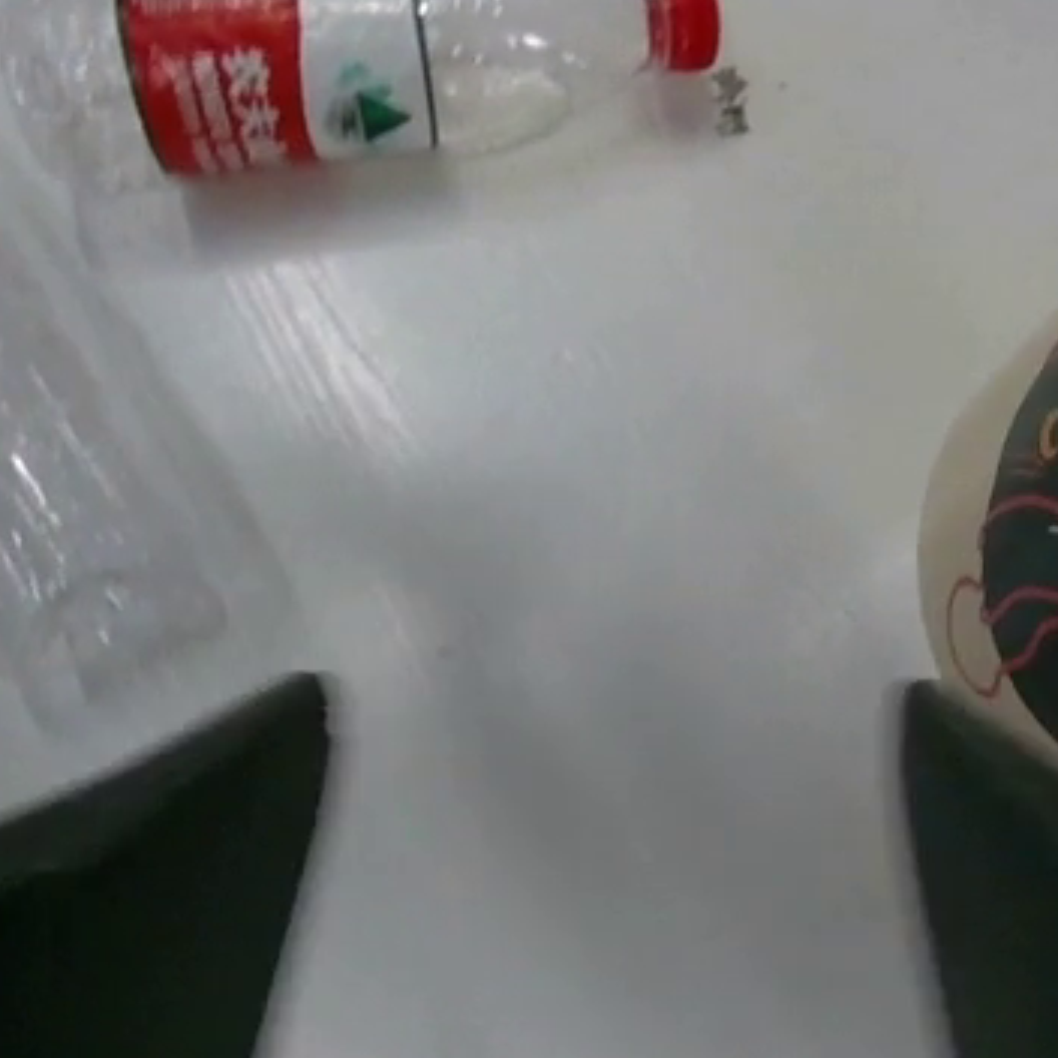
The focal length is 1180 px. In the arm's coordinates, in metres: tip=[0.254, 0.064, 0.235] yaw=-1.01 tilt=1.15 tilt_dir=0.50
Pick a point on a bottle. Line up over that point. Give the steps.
Bottle: pixel (464, 49)
Where the gripper would land: (539, 811)
Gap right in the image: about -0.034 m
Gap up in the image: about 0.235 m
Image right, in the arm's axes = (cos(yaw), sin(yaw)) = (cos(-1.01), sin(-1.01)) = (0.532, -0.847)
Image up, in the arm's axes = (-sin(yaw), cos(yaw)) = (0.847, 0.532)
Move = gap right * image right + gap up * image up = -0.034 * (0.532, -0.847) + 0.235 * (0.847, 0.532) = (0.181, 0.154) m
Goal = tip + move = (0.254, 0.064) + (0.181, 0.154) = (0.435, 0.218) m
Length of the move = sqrt(0.181^2 + 0.154^2) = 0.238 m
Lined up to begin with (within 0.02 m)? 0.238 >= 0.02, so no
